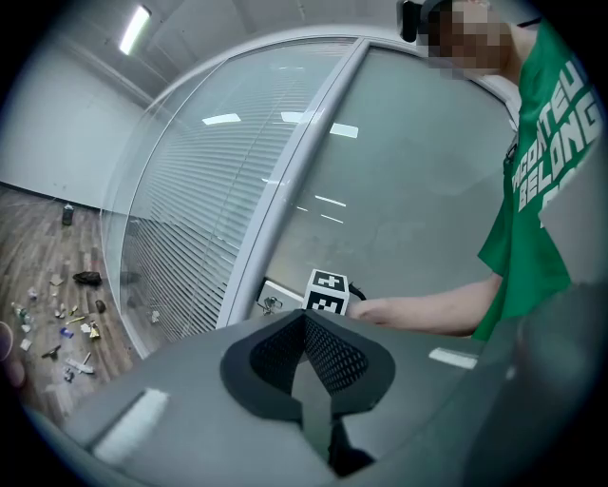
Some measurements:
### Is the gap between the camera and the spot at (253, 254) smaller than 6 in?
No.

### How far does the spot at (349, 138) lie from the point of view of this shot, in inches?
13.1 in.

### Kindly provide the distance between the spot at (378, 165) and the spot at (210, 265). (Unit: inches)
20.6 in.

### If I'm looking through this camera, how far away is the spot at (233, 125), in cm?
41.1 cm.

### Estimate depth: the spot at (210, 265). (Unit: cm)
36.4 cm.

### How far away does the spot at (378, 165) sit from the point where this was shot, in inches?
12.1 in.

